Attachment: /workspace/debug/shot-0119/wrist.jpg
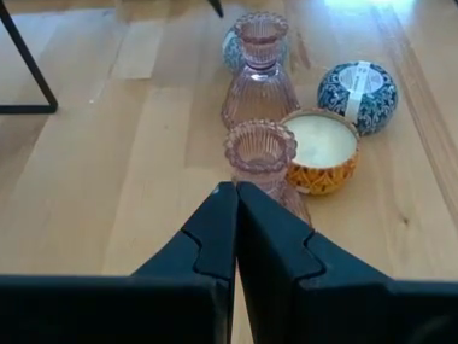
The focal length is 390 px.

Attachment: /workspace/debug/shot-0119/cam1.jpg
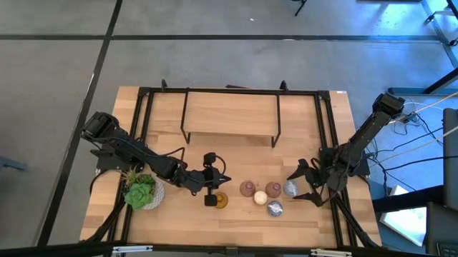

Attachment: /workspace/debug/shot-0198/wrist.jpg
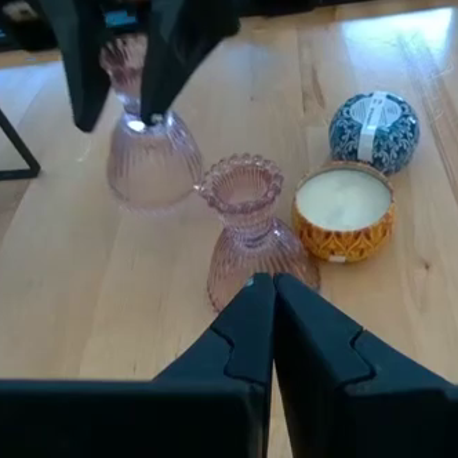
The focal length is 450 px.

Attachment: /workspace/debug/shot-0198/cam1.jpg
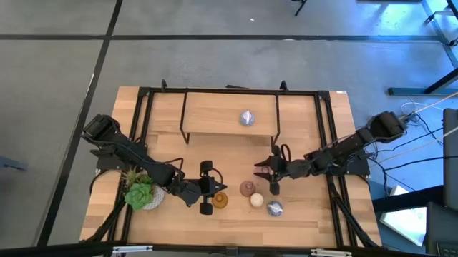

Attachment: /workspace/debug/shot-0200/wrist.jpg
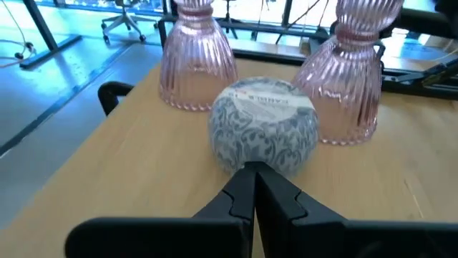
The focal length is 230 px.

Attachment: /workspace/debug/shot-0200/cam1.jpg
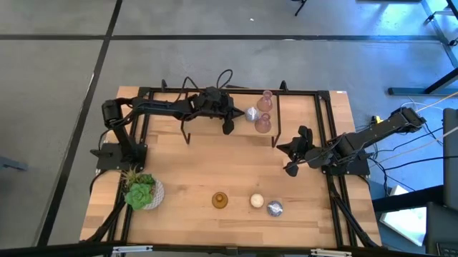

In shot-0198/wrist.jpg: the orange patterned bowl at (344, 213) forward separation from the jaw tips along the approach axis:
6.0 in
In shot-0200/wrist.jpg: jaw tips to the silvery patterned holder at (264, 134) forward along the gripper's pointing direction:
0.3 in
